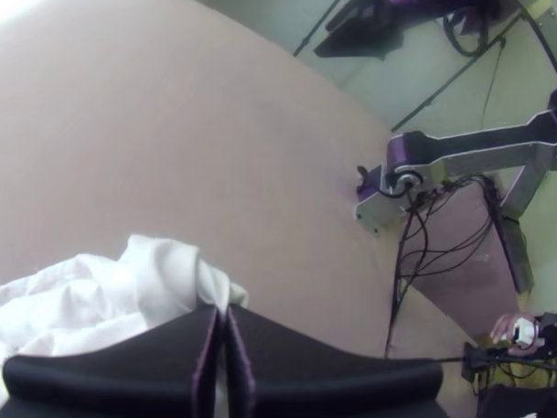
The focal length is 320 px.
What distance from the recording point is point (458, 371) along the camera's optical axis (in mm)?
491

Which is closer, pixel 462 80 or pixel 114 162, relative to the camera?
pixel 114 162

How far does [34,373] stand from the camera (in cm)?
3.1

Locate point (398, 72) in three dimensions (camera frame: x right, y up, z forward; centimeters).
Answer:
(72.1, 78.3, 162.3)

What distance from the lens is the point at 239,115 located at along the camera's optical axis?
432 millimetres

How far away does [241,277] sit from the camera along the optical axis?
325 mm

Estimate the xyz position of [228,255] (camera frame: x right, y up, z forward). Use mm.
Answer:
(-53, -49, 328)

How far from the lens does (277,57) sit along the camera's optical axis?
56.8cm

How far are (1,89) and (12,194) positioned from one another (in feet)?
0.52

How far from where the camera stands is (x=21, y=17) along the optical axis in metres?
0.30

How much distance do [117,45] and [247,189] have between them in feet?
0.96

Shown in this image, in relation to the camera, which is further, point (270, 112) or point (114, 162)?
point (270, 112)

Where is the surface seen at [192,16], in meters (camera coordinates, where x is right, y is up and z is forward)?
(-0.143, 0.366, 0.500)

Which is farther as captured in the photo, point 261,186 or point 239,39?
point 239,39

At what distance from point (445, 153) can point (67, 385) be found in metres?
0.43

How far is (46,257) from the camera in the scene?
0.22 m

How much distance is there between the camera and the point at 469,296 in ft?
2.74

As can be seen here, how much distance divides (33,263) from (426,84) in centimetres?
188.0

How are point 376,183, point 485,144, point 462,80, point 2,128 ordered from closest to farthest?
1. point 2,128
2. point 485,144
3. point 376,183
4. point 462,80

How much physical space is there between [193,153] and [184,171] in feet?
0.10

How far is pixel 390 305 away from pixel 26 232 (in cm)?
47.1

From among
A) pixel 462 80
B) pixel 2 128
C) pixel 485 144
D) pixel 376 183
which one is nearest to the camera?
pixel 2 128

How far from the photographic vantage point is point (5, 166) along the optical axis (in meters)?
0.23
